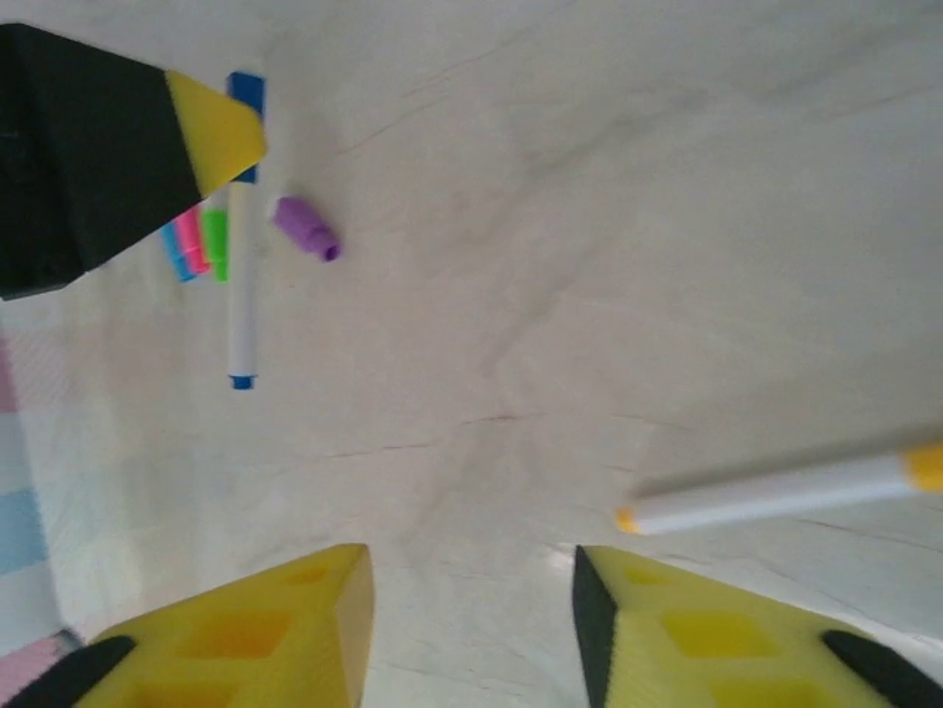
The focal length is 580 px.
Operator: If x increases rightward in the image, is the image x of the yellow-ended pen at (766, 494) minus the image x of the loose pen caps at (196, 244) negative or positive?
Robot: positive
Operator: If the photo were cut vertically halfway between the loose pen caps at (196, 244) and the yellow-ended pen at (766, 494), would the loose pen caps at (196, 244) be on the left or right piece?
Robot: left
Operator: With depth measured from the camera, does `depth(the yellow-ended pen at (766, 494)) > depth(the loose pen caps at (196, 244))` hold?
Robot: no
